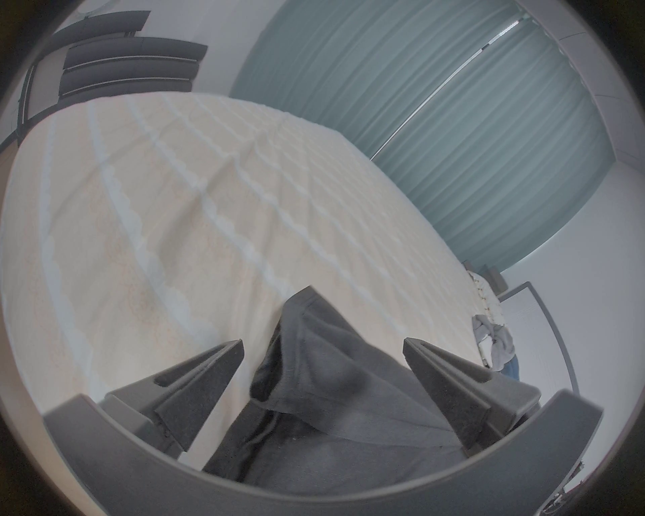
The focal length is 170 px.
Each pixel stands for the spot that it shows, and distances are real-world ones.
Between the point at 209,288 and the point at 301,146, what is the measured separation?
16.65 inches

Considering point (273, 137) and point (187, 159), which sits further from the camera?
point (273, 137)

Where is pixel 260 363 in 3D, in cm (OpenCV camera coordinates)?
(-4.3, 7.4, 10.7)

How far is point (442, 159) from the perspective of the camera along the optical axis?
1.06 meters

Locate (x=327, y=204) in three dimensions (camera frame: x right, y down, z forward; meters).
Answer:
(0.010, -0.091, 0.291)

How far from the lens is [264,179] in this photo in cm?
22.6

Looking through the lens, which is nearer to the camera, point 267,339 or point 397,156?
point 267,339

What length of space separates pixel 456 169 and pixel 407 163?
402 millimetres

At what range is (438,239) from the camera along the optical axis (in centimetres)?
95.2

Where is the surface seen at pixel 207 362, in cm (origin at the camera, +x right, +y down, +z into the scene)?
(-5.0, 4.6, 6.1)

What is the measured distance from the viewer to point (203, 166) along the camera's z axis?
0.17 m

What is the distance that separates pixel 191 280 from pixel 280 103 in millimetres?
1828

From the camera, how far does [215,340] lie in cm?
9.9

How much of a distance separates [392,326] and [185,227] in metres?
0.26

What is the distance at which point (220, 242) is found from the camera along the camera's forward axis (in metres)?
0.14

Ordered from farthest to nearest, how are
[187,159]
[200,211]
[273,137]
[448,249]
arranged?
[448,249]
[273,137]
[187,159]
[200,211]

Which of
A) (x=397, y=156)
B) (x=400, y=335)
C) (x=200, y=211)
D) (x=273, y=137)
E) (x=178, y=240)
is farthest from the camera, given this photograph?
(x=397, y=156)

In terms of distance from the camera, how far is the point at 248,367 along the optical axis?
101 mm

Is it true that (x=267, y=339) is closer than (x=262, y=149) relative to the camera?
Yes

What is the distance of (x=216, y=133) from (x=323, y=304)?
0.31 metres

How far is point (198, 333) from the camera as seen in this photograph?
9.4 centimetres

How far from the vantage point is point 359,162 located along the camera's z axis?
76.0 cm

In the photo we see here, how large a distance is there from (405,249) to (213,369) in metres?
0.44
